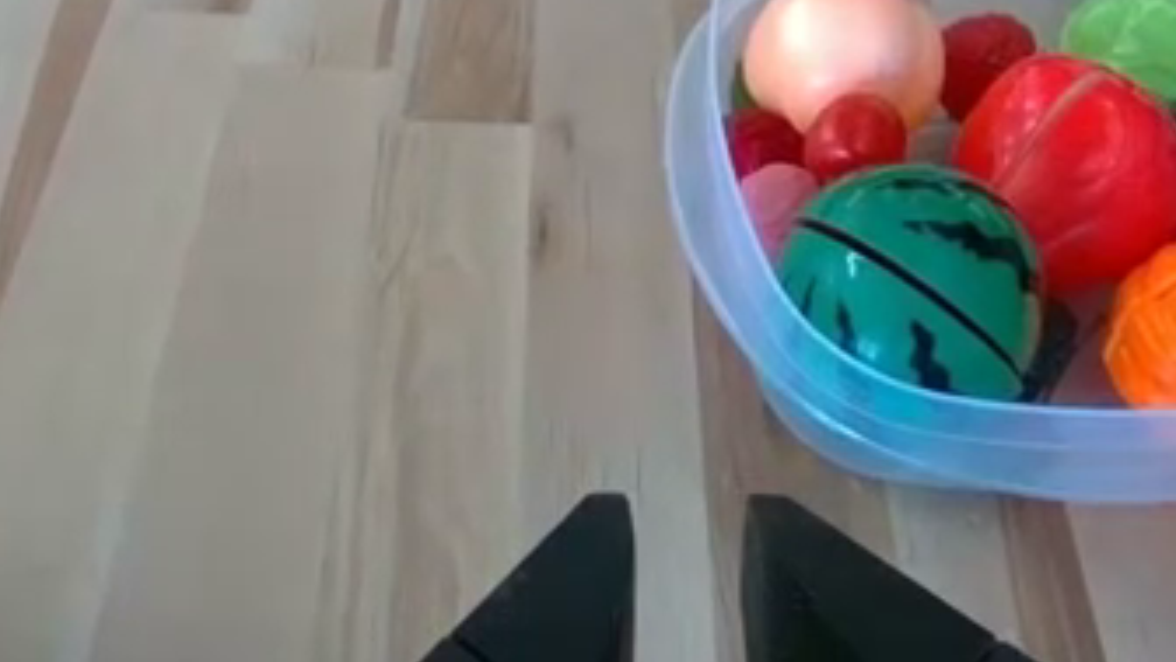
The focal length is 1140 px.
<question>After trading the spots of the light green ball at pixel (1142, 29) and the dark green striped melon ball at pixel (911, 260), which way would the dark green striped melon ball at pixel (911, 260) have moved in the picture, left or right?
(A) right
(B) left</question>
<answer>(A)</answer>
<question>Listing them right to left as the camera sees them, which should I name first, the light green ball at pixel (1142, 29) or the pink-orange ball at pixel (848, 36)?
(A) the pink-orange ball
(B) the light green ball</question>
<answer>(B)</answer>
